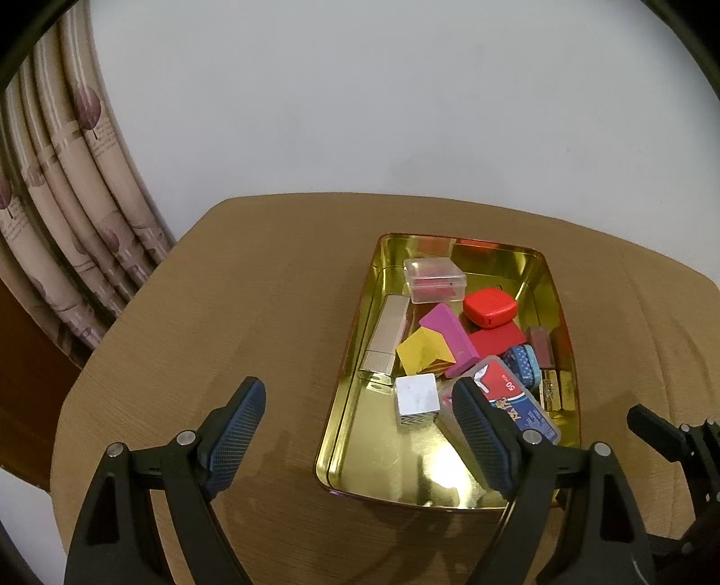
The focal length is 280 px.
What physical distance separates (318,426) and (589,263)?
0.368m

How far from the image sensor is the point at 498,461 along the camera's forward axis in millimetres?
67

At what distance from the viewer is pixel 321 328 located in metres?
0.261

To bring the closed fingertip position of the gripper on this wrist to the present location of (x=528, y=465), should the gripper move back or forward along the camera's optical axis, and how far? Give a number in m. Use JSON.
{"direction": "back", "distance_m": 0.072}

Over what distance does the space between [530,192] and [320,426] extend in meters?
0.422

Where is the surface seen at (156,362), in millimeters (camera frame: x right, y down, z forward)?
(-234, 67, 254)

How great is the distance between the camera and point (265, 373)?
236mm

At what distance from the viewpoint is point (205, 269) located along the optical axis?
13.69 inches

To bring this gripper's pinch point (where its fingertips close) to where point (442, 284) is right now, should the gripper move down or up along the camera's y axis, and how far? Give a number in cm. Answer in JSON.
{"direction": "up", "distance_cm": 5.0}

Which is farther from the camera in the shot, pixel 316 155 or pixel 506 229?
pixel 316 155

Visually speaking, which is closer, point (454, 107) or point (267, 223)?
point (454, 107)

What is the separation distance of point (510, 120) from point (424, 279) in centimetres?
28.7

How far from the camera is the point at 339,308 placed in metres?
0.275

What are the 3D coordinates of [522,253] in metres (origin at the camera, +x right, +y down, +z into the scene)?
(0.165, -0.052, 0.244)

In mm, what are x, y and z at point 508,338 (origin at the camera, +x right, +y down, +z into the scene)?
(124, 28, 208)

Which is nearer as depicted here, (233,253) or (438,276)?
(438,276)

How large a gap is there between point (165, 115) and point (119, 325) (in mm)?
435

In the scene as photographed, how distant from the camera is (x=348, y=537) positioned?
14.2cm

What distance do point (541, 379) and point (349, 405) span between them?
15.2cm

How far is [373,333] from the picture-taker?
23.2cm

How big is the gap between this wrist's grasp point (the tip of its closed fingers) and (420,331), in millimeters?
82

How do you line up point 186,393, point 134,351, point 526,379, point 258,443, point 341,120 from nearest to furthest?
point 526,379 < point 258,443 < point 186,393 < point 134,351 < point 341,120

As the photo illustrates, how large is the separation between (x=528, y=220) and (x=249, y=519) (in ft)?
1.536

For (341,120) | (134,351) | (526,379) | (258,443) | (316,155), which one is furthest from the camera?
(316,155)

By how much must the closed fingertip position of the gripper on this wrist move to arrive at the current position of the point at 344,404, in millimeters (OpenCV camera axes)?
(-10, 37, 59)

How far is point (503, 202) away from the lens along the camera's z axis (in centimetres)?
37.5

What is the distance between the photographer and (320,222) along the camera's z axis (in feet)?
1.243
